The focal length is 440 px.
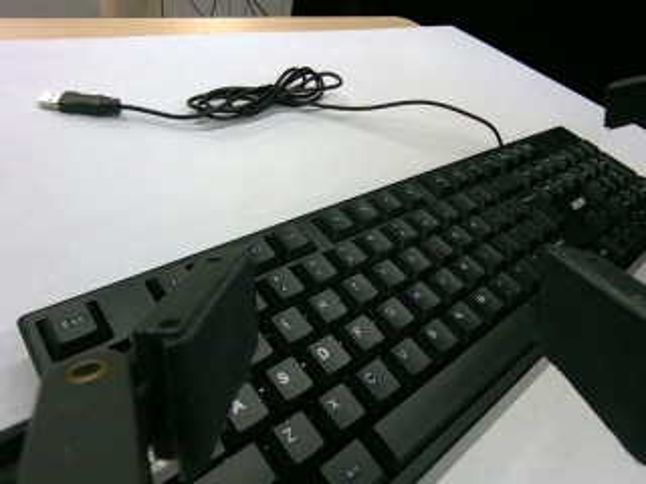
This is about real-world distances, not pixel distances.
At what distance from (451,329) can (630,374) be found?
4.98 inches

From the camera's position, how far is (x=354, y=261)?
205 mm

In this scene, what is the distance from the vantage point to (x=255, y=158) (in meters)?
0.293

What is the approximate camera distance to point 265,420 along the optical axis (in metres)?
0.150

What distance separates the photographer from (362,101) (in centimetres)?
38.9

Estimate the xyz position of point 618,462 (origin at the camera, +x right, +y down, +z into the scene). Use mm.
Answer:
(129, 97, 179)

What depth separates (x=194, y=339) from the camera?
2.78 inches

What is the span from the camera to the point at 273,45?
444 millimetres

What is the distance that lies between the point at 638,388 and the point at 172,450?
7.7cm

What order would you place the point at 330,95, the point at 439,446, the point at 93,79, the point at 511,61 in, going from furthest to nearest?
the point at 511,61 > the point at 330,95 > the point at 93,79 > the point at 439,446

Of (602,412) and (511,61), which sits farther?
(511,61)

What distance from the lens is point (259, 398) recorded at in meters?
0.153

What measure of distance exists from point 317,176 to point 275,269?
11.3cm

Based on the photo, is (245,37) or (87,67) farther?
(245,37)

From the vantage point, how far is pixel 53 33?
38.3 cm

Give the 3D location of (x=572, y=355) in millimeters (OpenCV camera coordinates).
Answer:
(50, 23, 84)

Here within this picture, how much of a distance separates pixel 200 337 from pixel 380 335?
11.7 cm
